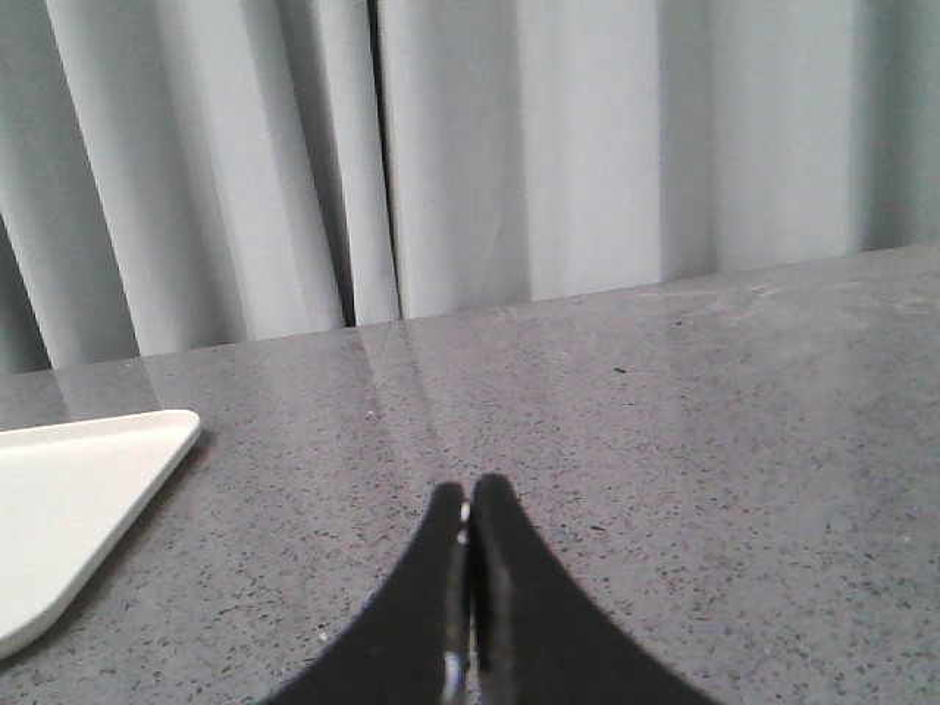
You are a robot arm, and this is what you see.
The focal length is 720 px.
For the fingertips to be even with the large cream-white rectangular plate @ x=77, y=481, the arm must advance 27 cm.
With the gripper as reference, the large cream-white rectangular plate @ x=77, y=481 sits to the left.
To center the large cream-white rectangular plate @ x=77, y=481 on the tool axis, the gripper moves 23 cm left and 16 cm down.
